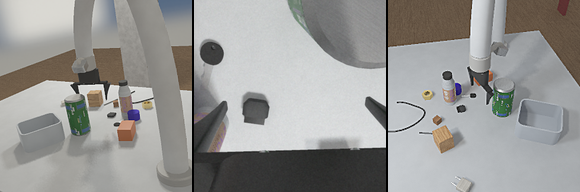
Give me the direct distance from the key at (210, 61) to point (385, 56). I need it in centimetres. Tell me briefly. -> roughly 16.7 cm
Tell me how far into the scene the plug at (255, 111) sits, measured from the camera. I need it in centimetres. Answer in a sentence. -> The camera is 22.3 cm from the plug at (255, 111).
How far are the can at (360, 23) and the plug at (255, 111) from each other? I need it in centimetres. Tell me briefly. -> 16.1 cm or so.
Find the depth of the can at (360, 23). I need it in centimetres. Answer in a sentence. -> It's 8.3 cm away.
